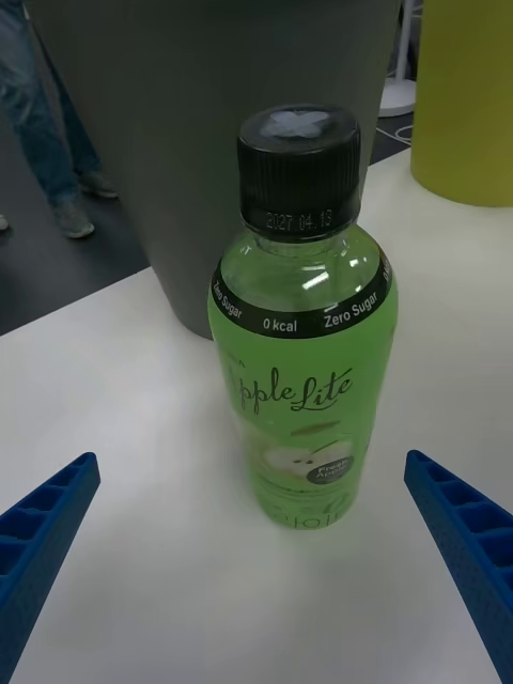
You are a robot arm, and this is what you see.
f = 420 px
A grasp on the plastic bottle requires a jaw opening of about 58 mm.
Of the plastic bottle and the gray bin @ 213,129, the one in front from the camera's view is the plastic bottle.
